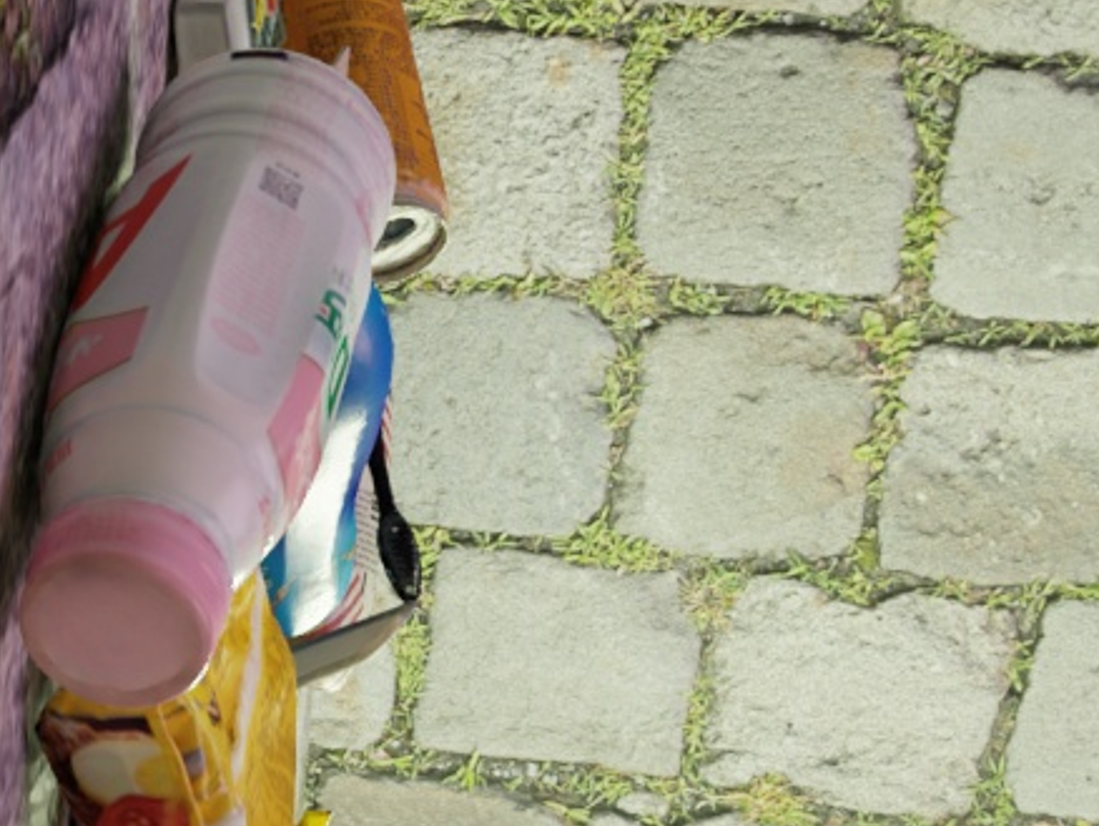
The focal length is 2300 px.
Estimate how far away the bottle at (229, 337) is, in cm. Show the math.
Endpoints: (291, 50), (100, 702)
Real span ≈ 15.5 cm
Apparent span = √((291 − 100)² + (702 − 50)²) = 679 px
Depth = focal length × real span ÷ apparent span = 2300 × 15.5 ÷ 679 = 52.5 cm
